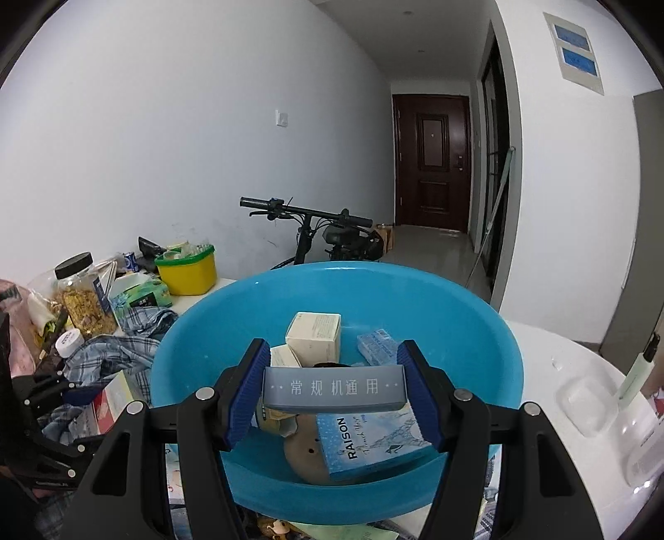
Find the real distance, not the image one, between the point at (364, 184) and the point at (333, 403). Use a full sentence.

The real-world distance between the point at (364, 184) and the point at (333, 403) is approximately 265.5 centimetres.

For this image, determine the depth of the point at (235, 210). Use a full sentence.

The camera sees the point at (235, 210) at a depth of 104.1 centimetres.

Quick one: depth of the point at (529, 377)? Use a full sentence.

The distance between the lens and the point at (529, 377) is 24.6 centimetres.

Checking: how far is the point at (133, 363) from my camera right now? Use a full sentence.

The camera depth at the point at (133, 363) is 26.6 centimetres.

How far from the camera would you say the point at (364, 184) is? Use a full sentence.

The depth of the point at (364, 184) is 251.9 centimetres.

